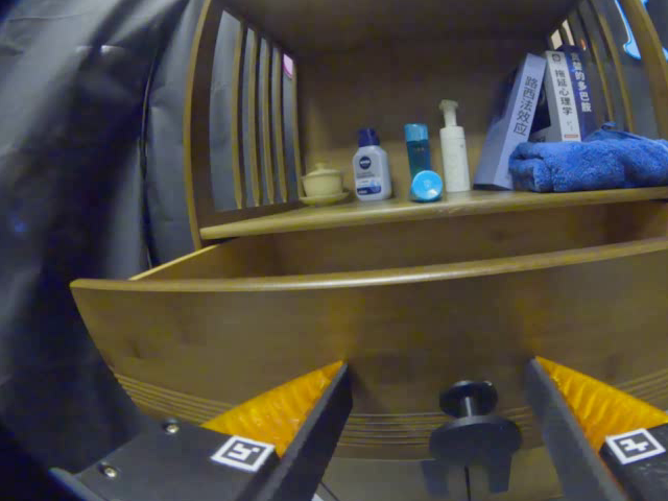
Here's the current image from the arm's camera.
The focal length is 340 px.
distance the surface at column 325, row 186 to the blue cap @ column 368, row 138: 12.0 centimeters
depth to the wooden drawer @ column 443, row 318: 13.2 centimeters
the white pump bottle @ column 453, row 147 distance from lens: 53.4 centimeters
